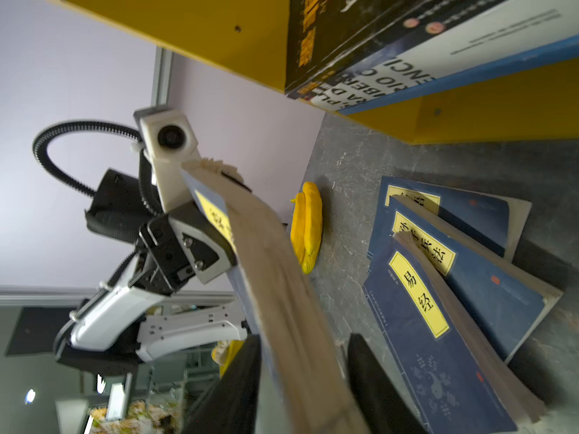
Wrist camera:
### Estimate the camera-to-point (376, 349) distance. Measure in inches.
Looks like 14.7 inches.

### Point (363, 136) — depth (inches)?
It's roughly 18.4 inches from the lens.

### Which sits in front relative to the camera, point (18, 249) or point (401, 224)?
Point (401, 224) is nearer.

